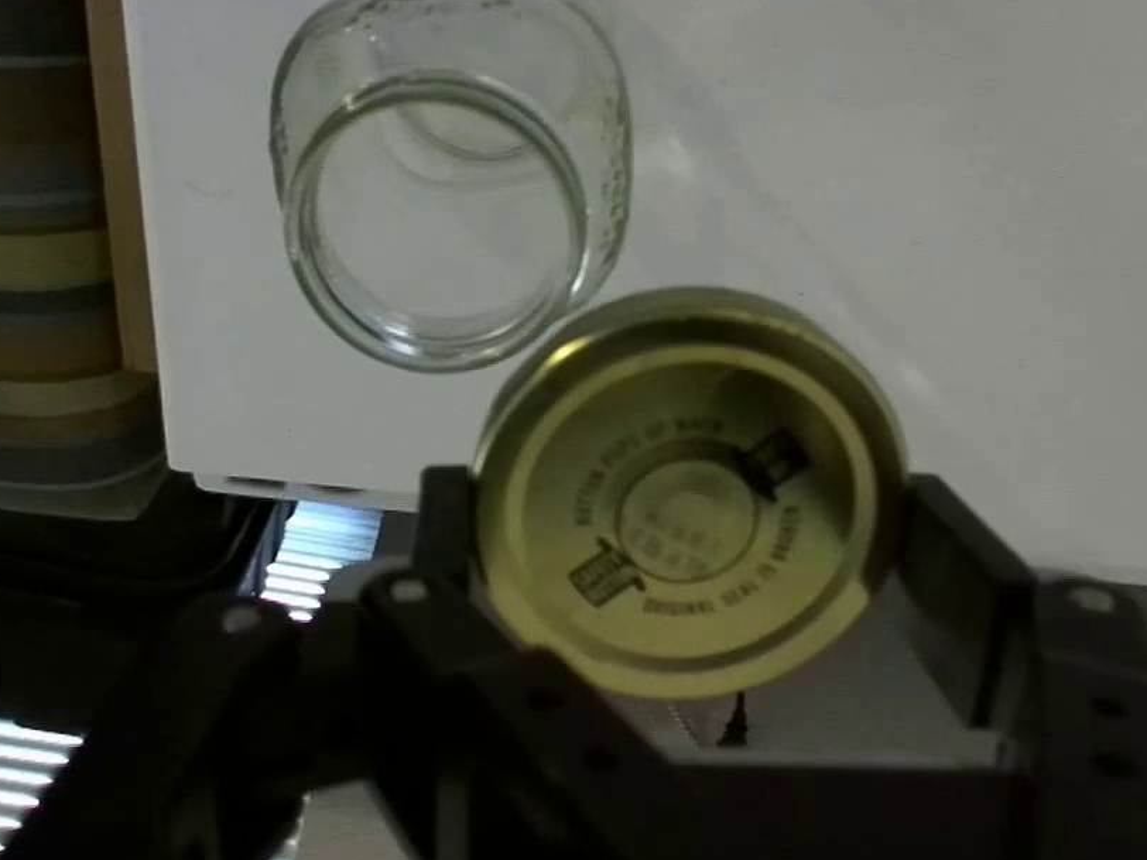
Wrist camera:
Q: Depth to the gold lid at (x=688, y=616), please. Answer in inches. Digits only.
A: 6.2
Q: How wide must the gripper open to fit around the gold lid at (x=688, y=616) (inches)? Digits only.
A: 2.4
